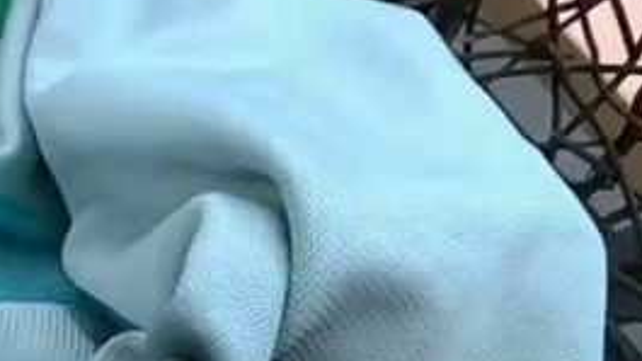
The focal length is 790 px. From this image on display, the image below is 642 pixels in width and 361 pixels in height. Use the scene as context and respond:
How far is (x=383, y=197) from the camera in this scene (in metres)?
0.12

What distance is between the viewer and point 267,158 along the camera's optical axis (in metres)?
0.12

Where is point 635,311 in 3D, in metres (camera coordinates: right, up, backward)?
(0.110, -0.048, -0.306)

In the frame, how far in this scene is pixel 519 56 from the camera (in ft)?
1.01

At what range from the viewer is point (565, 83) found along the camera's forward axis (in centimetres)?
30.6

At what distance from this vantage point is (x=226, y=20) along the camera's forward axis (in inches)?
6.35

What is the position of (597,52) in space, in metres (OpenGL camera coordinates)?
(0.094, 0.043, -0.309)

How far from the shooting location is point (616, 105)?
0.30 metres

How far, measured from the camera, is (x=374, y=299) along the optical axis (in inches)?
4.29

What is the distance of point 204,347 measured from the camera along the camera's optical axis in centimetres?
9.5

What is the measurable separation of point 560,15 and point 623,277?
0.310ft

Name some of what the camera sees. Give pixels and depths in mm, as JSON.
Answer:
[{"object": "pale blue towel", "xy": [321, 209], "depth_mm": 110}]

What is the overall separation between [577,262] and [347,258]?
40 mm

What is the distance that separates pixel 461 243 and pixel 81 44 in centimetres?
8.8
